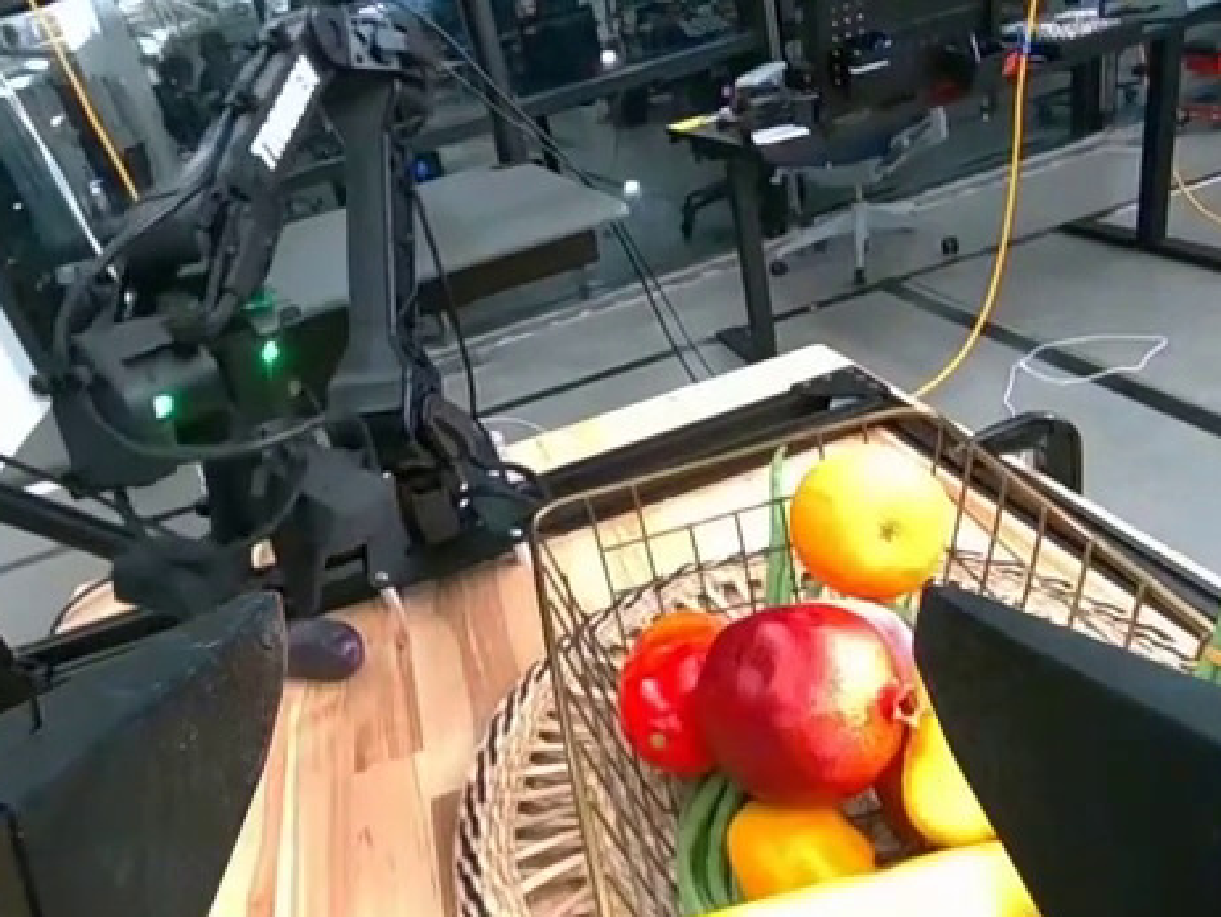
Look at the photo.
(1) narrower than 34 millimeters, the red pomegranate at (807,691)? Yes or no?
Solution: No.
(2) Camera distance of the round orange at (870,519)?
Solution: ~402 millimeters.
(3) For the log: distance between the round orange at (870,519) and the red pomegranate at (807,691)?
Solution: ~117 millimeters.
